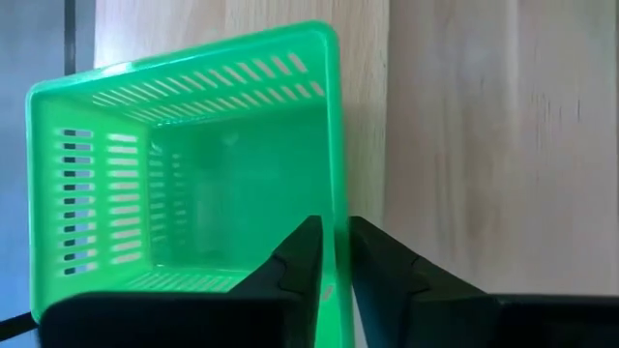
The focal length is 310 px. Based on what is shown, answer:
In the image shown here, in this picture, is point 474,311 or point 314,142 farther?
point 314,142

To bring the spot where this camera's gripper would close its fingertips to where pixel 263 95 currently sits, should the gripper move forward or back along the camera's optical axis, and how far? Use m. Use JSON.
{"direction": "forward", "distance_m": 0.041}

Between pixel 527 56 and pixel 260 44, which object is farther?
pixel 527 56

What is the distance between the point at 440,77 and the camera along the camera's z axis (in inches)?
7.29

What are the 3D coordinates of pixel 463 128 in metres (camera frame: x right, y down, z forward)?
(0.088, -0.028, 0.181)

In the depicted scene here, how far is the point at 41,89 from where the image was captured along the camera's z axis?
14.2 centimetres

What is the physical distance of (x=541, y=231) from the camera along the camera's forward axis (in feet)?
0.554

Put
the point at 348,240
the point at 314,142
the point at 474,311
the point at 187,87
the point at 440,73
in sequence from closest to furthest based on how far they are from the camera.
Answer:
the point at 474,311
the point at 348,240
the point at 187,87
the point at 314,142
the point at 440,73

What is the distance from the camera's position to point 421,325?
5.5 cm

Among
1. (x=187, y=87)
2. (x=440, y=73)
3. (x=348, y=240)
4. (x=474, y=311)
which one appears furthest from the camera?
(x=440, y=73)

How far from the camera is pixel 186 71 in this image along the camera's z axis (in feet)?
0.414

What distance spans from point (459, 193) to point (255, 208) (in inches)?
4.63

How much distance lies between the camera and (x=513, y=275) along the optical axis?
17.3 centimetres

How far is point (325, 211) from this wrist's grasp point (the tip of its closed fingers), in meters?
0.051

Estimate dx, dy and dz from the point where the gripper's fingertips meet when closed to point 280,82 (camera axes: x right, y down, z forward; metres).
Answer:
(-0.024, -0.061, 0.029)

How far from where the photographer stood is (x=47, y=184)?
0.485ft

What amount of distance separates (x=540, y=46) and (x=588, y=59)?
23 millimetres

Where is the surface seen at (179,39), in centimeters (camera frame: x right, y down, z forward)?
(-8.2, -8.5, 19.1)

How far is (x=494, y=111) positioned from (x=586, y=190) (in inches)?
2.43

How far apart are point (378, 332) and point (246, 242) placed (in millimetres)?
111

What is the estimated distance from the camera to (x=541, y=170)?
0.169 meters

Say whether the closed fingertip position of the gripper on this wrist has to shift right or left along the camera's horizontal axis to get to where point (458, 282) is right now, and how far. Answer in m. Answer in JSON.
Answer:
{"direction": "right", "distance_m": 0.020}

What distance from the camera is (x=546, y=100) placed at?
0.552 feet

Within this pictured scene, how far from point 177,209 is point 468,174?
0.173 meters

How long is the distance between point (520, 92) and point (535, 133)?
0.024 meters

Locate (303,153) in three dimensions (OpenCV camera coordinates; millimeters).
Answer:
(-4, -12, 164)
